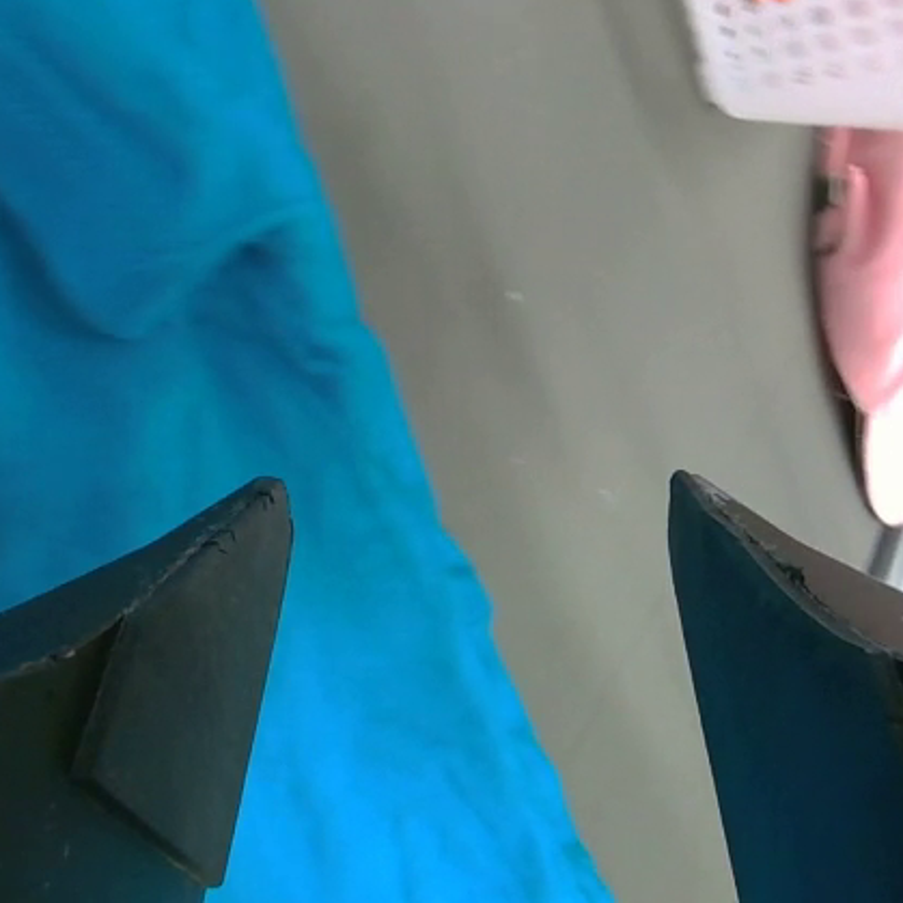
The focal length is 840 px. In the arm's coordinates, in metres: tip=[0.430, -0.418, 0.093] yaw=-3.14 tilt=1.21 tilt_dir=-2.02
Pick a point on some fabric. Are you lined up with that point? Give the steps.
Fabric: at (63, 304)
Spot straight below the gripper: (253, 495)
Error right in the picture ~ -0.054 m
Error up in the picture ~ 0.032 m
Picture right, in the arm's axes = (cos(yaw), sin(yaw)) = (cos(-3.14), sin(-3.14)) = (-1.000, -0.002)
Picture up, in the arm's axes = (-sin(yaw), cos(yaw)) = (0.002, -1.000)
Move = error right * picture right + error up * picture up = -0.054 * (-1.000, -0.002) + 0.032 * (0.002, -1.000) = (0.054, -0.032) m
Goal = tip + move = (0.430, -0.418) + (0.054, -0.032) = (0.484, -0.450) m
Distance to move = sqrt(0.054**2 + (-0.032)**2) = 0.063 m
Lined up (within 0.02 m)? 0.063 >= 0.02, so no
